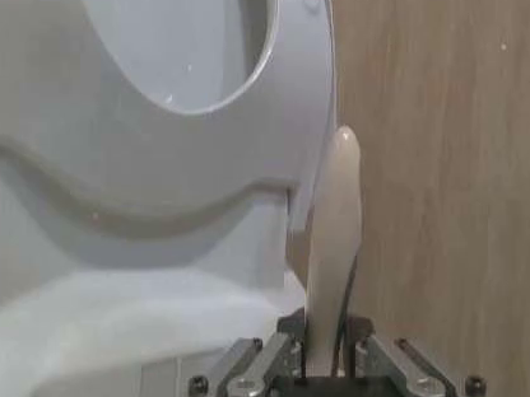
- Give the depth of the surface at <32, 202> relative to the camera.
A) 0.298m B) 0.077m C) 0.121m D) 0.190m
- A) 0.298m
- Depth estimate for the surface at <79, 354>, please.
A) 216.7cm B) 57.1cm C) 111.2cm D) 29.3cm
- D) 29.3cm
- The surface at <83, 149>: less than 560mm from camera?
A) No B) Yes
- B) Yes
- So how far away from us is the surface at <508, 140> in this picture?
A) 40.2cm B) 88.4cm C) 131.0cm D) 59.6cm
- D) 59.6cm
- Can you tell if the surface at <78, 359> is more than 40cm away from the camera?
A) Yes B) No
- B) No
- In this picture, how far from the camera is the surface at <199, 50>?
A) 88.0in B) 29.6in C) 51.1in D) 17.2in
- D) 17.2in
